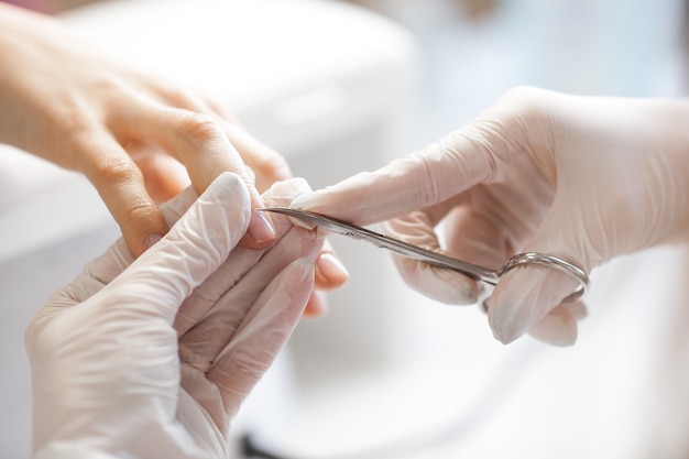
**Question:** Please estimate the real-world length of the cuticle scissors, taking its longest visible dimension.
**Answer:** About 9.0 cm.

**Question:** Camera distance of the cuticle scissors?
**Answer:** Looks like 33.0 cm.

